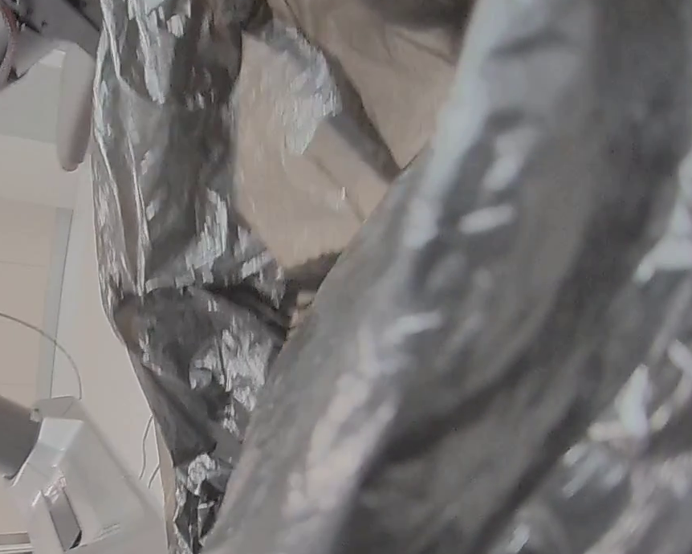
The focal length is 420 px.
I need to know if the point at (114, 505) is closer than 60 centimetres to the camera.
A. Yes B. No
A
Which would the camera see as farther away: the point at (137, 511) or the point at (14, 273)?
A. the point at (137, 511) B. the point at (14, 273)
B
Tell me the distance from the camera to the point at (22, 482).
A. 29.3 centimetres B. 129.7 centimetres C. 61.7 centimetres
A
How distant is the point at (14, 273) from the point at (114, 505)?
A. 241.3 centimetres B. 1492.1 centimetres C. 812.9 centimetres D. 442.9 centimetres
A
